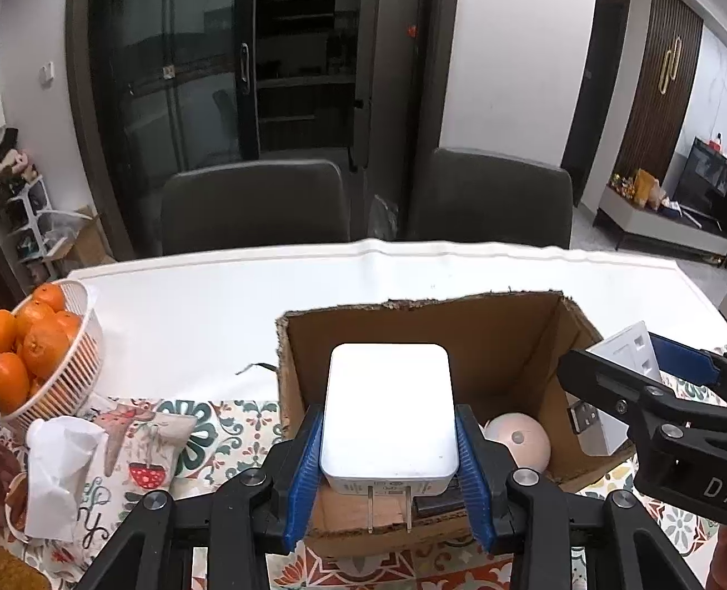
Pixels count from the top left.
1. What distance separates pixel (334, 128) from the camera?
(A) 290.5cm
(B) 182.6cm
A
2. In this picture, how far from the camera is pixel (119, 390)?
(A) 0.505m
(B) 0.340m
B
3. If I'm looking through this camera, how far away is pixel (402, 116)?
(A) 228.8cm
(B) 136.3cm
B
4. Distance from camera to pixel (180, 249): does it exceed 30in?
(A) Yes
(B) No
B
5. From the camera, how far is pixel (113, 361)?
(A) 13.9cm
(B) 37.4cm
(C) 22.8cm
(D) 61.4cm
B
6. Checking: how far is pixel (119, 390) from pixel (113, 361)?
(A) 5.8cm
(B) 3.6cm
A
